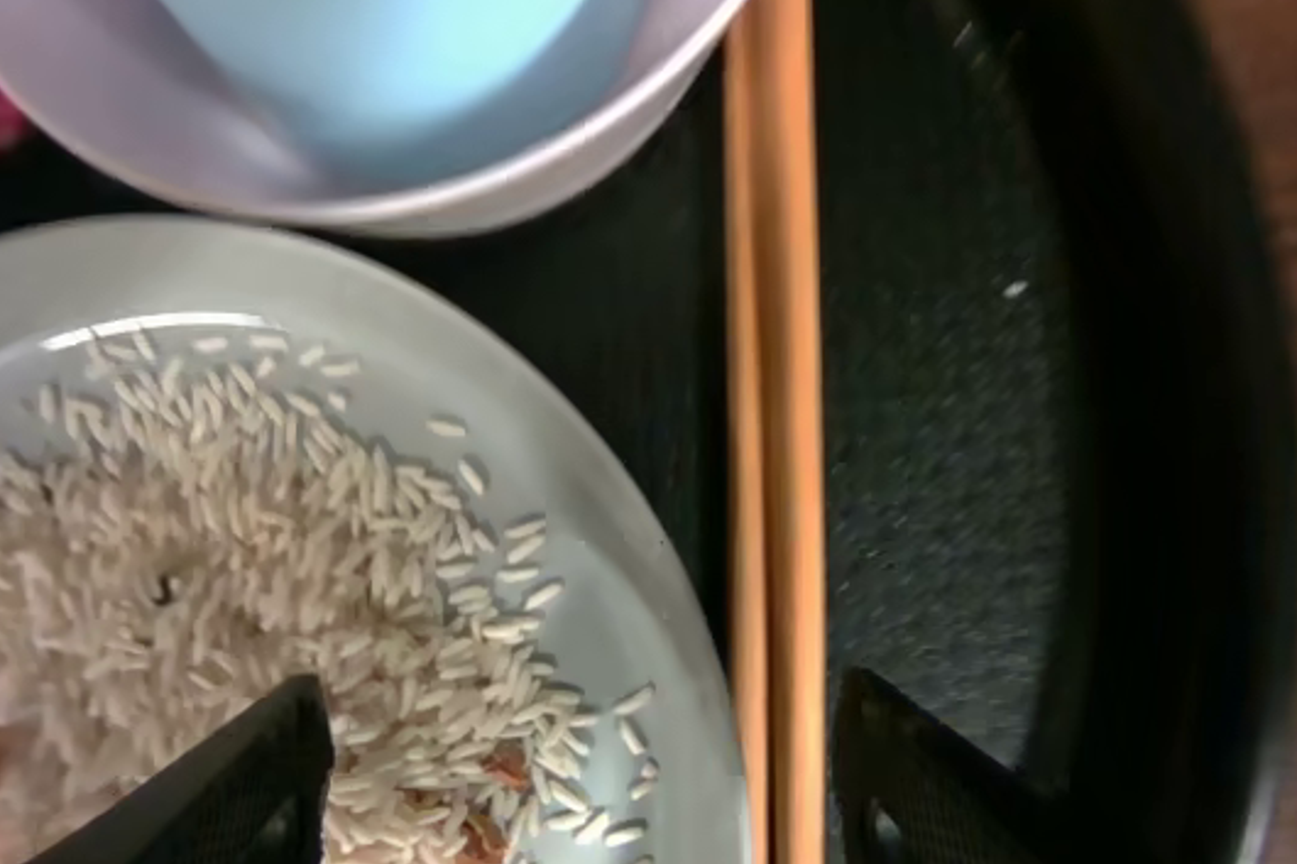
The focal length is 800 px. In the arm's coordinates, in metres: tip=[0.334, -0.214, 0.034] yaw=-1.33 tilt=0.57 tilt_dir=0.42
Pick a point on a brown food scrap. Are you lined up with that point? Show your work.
Brown food scrap: pixel (505, 767)
Where the gripper would land: (605, 661)
Error right in the image ≈ -0.015 m
Error up in the image ≈ -0.017 m
Image right, in the arm's axes = (cos(yaw), sin(yaw)) = (cos(-1.33), sin(-1.33)) = (0.238, -0.971)
Image up, in the arm's axes = (-sin(yaw), cos(yaw)) = (0.971, 0.238)
Move = error right · image right + error up · image up = -0.015 · (0.238, -0.971) + (-0.017) · (0.971, 0.238) = (-0.020, 0.011) m
New position = tip + move = (0.334, -0.214) + (-0.020, 0.011) = (0.314, -0.203) m
Length of the move = √((-0.020)² + 0.011²) = 0.023 m
Lined up (within 0.02 m)? 0.023 ≥ 0.02, so no
